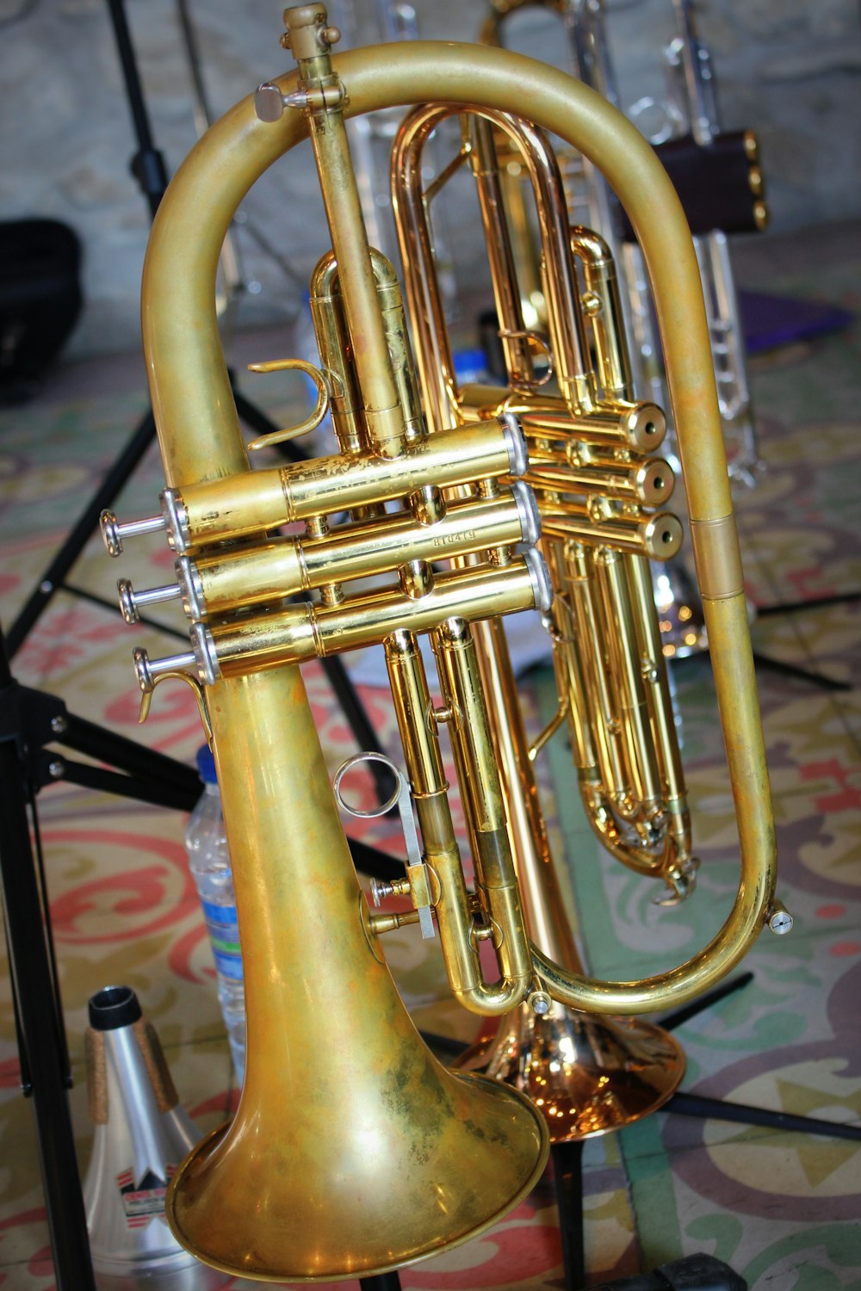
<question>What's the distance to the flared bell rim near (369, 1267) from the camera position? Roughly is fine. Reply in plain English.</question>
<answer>The estimated depth of the flared bell rim near (369, 1267) from the camera is 85 centimetres.</answer>
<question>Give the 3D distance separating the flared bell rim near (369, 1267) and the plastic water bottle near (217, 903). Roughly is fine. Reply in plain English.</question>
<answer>The segment joining the flared bell rim near (369, 1267) and the plastic water bottle near (217, 903) has a length of 35 centimetres.</answer>
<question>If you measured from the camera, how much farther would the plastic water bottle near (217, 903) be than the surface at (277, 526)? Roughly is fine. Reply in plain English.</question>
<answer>The extra depth of the plastic water bottle near (217, 903) over the surface at (277, 526) is 34 centimetres.</answer>
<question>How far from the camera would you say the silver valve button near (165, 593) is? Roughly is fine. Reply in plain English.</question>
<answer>Looking through the camera, the silver valve button near (165, 593) is about 84 centimetres away.</answer>
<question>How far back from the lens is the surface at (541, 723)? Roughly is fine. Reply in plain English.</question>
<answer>The distance between the camera and the surface at (541, 723) comes out to 164 centimetres.</answer>
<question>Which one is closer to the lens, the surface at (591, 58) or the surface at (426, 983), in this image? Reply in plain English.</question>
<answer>Of the surface at (591, 58) and the surface at (426, 983), nearest the camera position is the surface at (426, 983).</answer>
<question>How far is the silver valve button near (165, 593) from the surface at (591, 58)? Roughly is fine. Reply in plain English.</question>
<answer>As the crow flies, the silver valve button near (165, 593) to the surface at (591, 58) is 79 centimetres.</answer>
